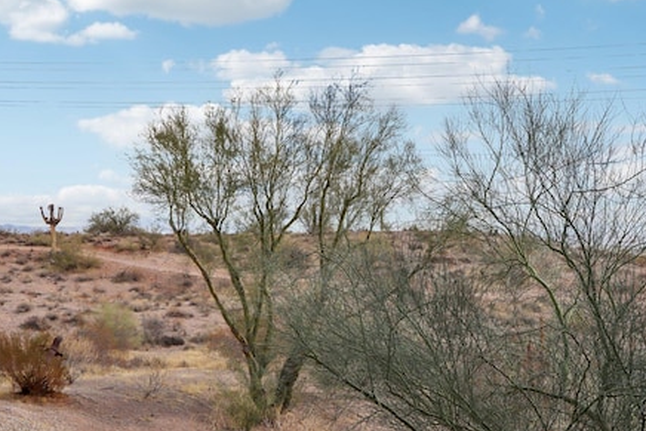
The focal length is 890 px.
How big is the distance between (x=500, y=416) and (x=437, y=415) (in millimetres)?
642

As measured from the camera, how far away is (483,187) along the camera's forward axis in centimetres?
1167

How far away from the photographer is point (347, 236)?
59.6 feet

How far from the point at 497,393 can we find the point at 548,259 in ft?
8.18

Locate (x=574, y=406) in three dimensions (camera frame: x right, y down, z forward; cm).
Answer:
(254, 193, 890)

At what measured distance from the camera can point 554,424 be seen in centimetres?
909

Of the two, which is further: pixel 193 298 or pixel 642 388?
pixel 193 298

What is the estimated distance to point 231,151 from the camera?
18693mm

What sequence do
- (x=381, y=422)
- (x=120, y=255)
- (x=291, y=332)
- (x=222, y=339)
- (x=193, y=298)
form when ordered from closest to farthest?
(x=381, y=422)
(x=291, y=332)
(x=222, y=339)
(x=193, y=298)
(x=120, y=255)

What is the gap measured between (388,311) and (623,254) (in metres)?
2.64

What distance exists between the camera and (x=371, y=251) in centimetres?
1280

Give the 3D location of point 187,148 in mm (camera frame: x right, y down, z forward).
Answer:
(-2859, -1404, 18747)

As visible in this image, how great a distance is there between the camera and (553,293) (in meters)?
10.9

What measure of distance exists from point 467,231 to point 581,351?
11.0 ft

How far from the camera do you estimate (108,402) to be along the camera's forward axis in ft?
56.0

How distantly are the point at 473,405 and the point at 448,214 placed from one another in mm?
3934

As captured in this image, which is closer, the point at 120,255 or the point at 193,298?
the point at 193,298

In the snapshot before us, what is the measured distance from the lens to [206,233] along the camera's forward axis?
756 inches

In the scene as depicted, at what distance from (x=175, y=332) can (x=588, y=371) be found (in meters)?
26.7

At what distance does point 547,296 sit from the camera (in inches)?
447

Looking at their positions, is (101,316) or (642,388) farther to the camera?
(101,316)

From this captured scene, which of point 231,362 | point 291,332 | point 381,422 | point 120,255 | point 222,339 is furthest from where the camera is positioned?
point 120,255

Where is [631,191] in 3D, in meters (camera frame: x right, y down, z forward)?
(3.47, -0.27, 9.93)
